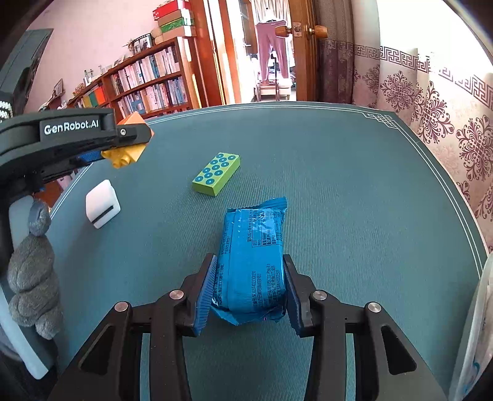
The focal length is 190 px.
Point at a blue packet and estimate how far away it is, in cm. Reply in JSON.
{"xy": [249, 283], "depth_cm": 10.1}
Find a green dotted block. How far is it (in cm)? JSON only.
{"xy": [209, 181], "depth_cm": 19.8}
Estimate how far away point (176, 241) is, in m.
0.17
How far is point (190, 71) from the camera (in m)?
1.01
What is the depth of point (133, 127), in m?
0.12
